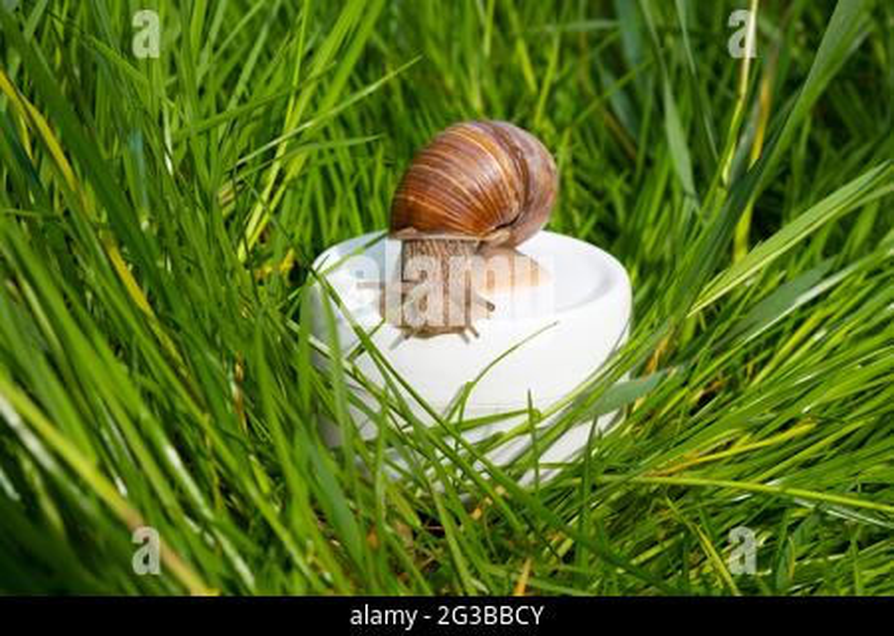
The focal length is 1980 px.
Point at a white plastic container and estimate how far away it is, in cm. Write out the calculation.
Position in the image: (519, 326)
Edge pixels: (312, 322), (622, 342)
Size in the image = sqrt((622 - 312)^2 + (342 - 322)^2) = 311 px
True size ≈ 6.9 cm
Depth = focal length * true size / size in the image = 1980 * 6.9 / 311 = 43.9 cm
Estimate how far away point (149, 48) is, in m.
0.43
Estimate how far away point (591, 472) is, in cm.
41.8
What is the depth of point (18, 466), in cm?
38.0
